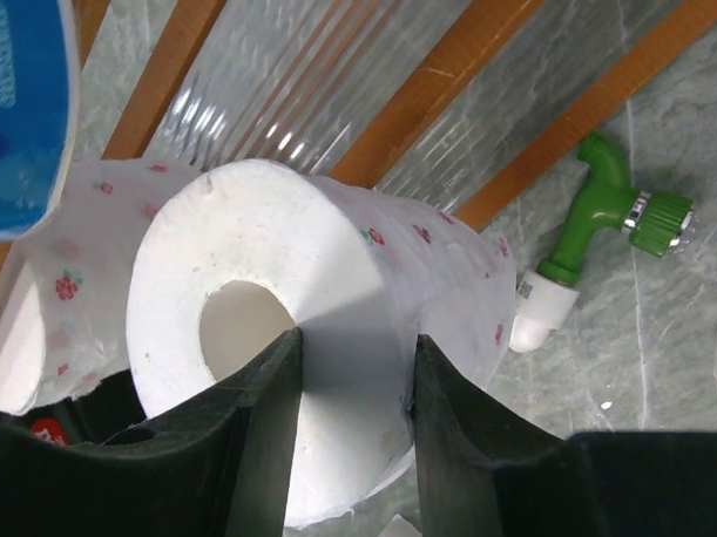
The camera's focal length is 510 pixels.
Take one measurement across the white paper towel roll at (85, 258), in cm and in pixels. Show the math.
Actual span ≈ 12.4 cm
Edges: (31, 407), (122, 161)
Span in pixels = sqrt((122 - 31)^2 + (407 - 161)^2) = 262 px
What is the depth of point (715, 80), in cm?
29.6
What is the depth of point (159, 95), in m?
0.295
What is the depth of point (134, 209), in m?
0.238
